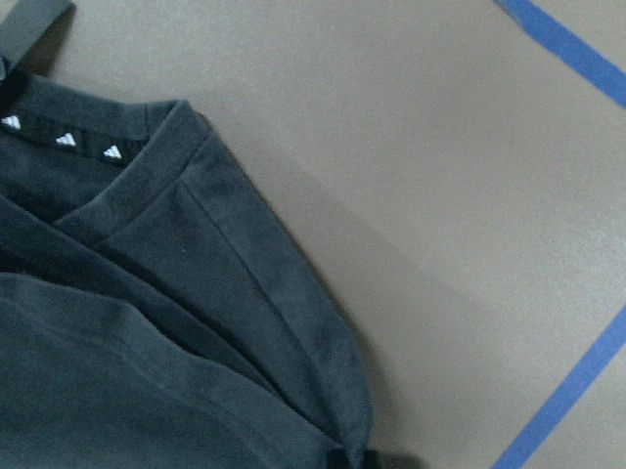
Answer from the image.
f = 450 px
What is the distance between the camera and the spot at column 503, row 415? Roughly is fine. 183 mm
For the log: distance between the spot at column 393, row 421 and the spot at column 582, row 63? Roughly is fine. 155 mm
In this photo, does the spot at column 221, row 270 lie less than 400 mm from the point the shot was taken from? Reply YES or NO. YES
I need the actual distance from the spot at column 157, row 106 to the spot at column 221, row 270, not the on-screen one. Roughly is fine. 65 mm
